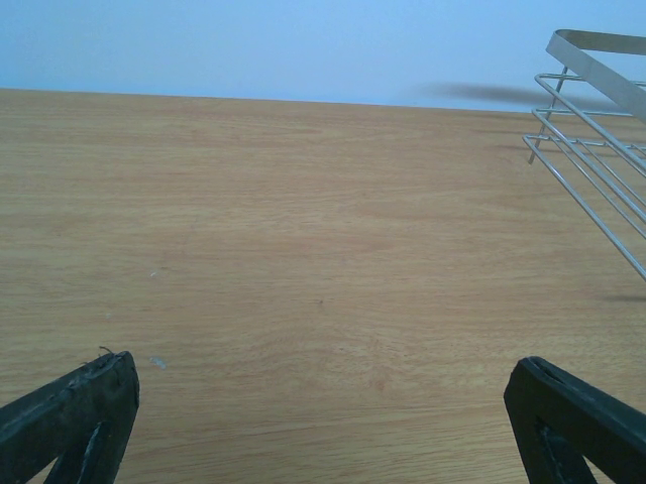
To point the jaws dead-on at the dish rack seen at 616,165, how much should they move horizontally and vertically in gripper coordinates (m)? Right 0.294 m / down 0.034 m.
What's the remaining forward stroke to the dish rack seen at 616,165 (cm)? 32.2 cm.
